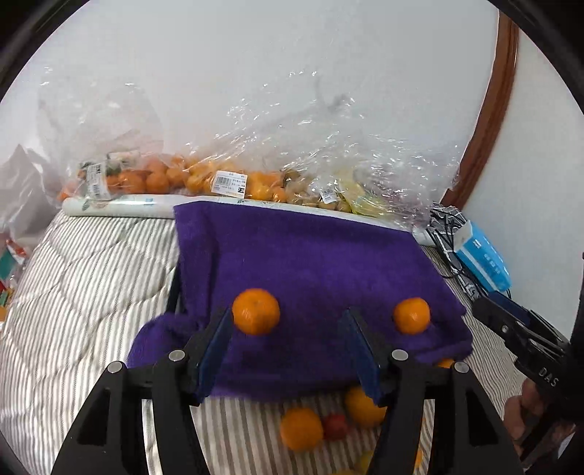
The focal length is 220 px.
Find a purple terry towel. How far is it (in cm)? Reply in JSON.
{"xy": [321, 266], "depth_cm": 27.5}
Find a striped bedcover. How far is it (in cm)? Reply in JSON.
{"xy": [98, 277], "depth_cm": 18.5}
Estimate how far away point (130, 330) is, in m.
0.162
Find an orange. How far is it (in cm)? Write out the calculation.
Position in the image: (256, 309)
Opposite edges: (252, 288), (260, 334)
Apparent span = √((260 − 252)² + (334 − 288)²) = 47 px
True span ≈ 4.0 cm
Depth = focal length × true span ÷ apparent span = 220 × 4.0 ÷ 47 = 18.7 cm
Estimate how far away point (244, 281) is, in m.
0.232
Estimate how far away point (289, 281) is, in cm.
24.6
